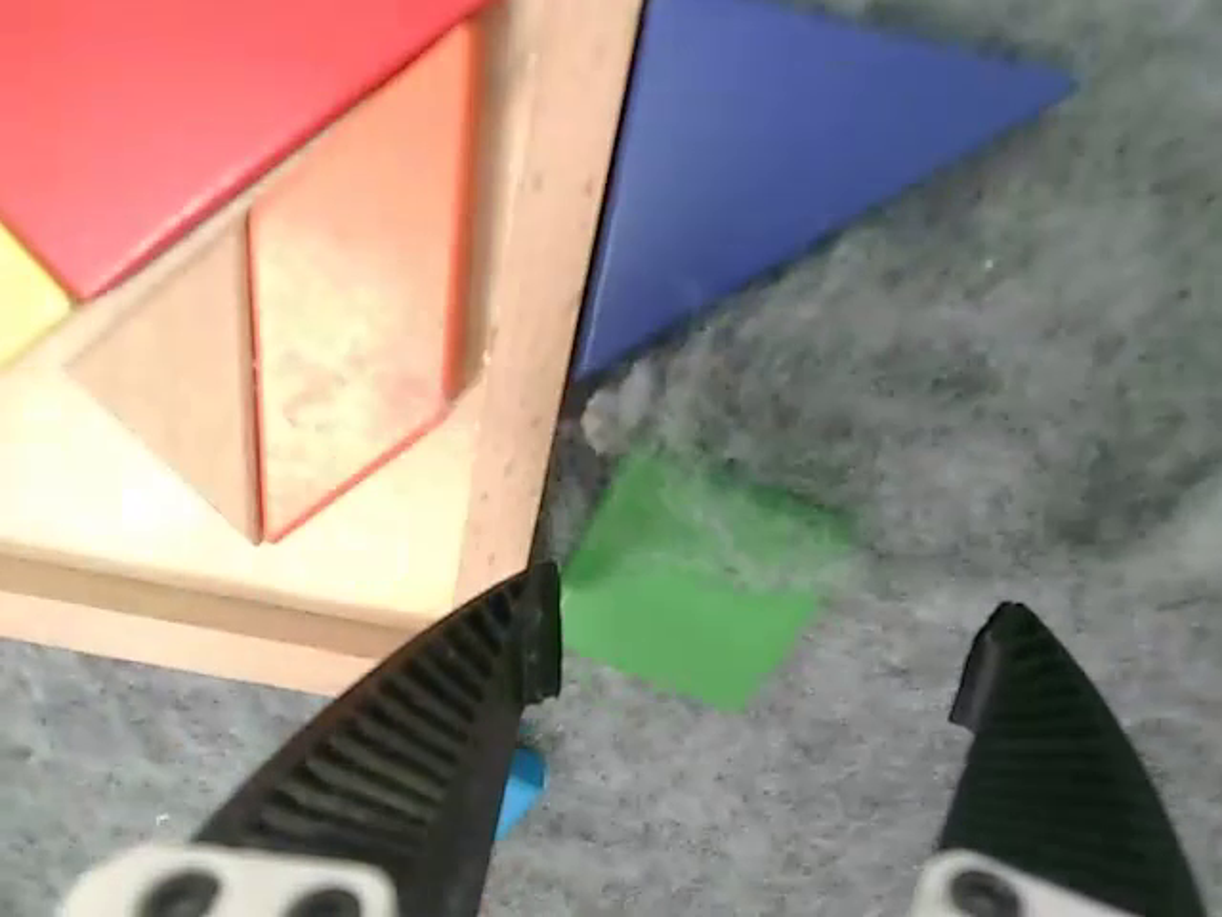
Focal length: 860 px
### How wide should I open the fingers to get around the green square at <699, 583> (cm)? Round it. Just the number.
4

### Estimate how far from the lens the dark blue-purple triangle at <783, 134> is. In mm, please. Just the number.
101

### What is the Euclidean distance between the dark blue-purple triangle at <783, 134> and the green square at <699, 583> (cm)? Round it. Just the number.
6

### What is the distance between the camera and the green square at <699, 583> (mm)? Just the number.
130

